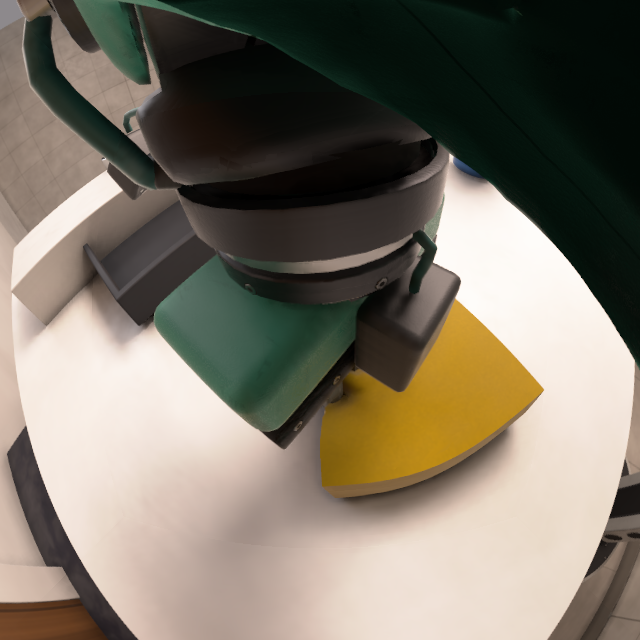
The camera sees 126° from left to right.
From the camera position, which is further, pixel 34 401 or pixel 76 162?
pixel 76 162

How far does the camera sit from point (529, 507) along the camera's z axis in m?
0.128

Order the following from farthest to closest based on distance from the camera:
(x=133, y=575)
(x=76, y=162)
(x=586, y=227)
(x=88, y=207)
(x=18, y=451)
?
(x=76, y=162) → (x=18, y=451) → (x=88, y=207) → (x=133, y=575) → (x=586, y=227)

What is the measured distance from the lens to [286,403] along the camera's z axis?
0.234 ft

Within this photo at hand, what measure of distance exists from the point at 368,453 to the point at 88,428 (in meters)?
0.235

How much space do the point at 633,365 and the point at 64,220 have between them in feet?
2.282

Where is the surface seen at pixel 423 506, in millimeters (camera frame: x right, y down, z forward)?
(63, 113, 144)

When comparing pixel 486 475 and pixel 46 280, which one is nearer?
pixel 486 475

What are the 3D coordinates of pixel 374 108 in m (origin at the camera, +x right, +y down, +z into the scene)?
(0.010, -0.037, 0.041)

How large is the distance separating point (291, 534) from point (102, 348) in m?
0.243

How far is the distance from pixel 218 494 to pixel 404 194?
193 millimetres

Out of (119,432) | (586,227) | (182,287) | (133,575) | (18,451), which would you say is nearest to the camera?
(586,227)

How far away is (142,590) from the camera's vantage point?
0.365 feet

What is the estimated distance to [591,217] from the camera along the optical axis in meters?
0.016

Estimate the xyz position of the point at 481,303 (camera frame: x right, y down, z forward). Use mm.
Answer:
(140, -14, 226)

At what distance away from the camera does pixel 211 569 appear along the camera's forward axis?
12.7 cm

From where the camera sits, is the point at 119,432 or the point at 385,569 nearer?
the point at 385,569

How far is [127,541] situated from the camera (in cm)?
13.3

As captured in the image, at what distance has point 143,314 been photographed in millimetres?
233

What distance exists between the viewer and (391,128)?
4.4 cm

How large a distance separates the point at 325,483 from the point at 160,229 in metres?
0.339

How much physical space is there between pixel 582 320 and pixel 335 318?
0.935 feet

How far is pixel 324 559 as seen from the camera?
131mm
